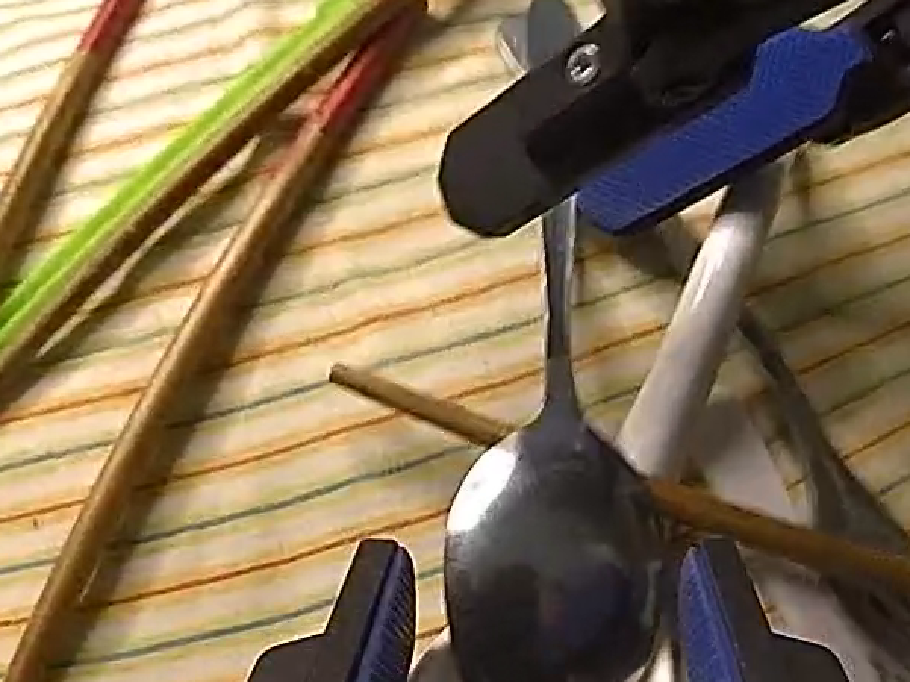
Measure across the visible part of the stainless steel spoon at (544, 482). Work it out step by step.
Physical size ≈ 2.6 cm
Endpoints: (458, 491), (636, 474)
Apparent size = √((636 - 458)² + (491 - 474)²) = 179 px
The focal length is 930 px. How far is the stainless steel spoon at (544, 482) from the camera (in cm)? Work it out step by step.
Distance = focal length · physical size / apparent size = 930 · 2.6 / 179 = 13.5 cm
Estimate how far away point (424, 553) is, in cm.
15.0
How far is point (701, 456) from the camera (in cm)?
16.1
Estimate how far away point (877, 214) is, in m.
0.191
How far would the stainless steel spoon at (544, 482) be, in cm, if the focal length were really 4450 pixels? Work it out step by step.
Distance = focal length · physical size / apparent size = 4450 · 2.6 / 179 = 64.6 cm
